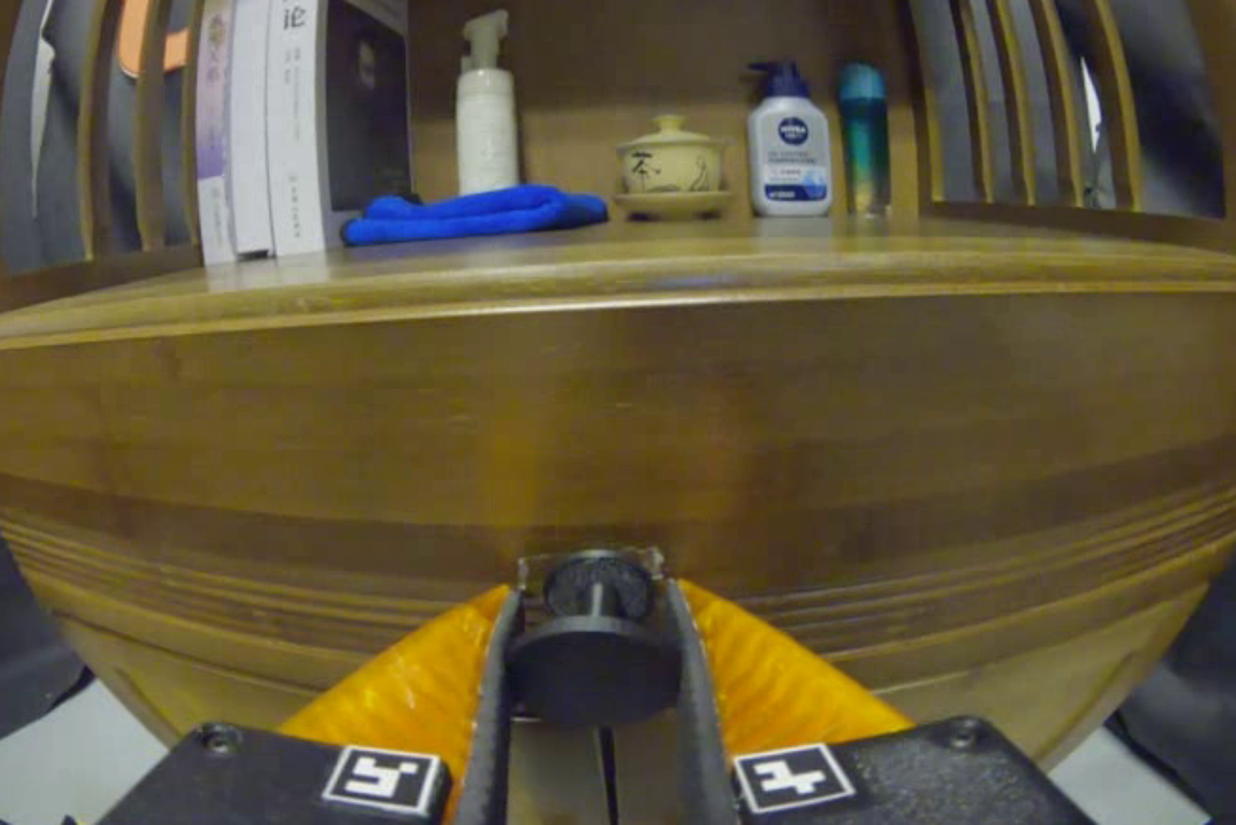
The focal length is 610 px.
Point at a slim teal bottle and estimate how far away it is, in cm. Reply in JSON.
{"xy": [859, 80], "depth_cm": 40.1}
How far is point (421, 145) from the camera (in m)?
0.45
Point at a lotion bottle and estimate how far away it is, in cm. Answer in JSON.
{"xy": [488, 93], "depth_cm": 39.9}
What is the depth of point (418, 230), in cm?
33.1
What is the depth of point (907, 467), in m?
0.14
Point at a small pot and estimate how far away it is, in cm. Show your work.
Pixel: (673, 156)
Edge pixels: (618, 153), (721, 153)
Apparent size = 721 - 618 = 103 px
True size: about 6.9 cm
Distance = focal length * true size / apparent size = 610 * 6.9 / 103 = 40.9 cm
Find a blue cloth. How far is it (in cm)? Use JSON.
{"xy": [522, 207], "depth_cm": 33.6}
